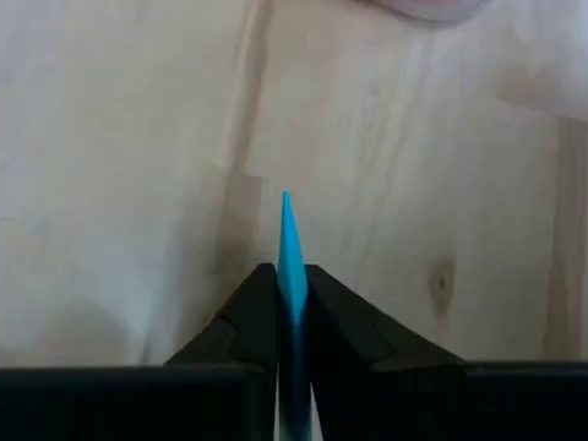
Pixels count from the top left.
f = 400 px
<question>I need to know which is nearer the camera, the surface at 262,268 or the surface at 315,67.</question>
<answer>The surface at 262,268</answer>
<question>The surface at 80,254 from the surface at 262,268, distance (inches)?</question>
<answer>Approx. 2.0 inches</answer>
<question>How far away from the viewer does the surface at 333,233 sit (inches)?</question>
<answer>Approx. 4.8 inches</answer>
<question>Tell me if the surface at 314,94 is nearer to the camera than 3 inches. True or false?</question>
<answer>False</answer>
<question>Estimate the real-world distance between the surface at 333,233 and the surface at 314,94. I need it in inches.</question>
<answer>Approx. 1.8 inches</answer>
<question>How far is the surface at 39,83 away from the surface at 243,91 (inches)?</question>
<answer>Approx. 2.4 inches</answer>
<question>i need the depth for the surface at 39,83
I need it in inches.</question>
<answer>Approx. 4.4 inches</answer>
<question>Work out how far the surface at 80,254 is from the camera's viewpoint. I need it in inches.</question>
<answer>Approx. 4.1 inches</answer>
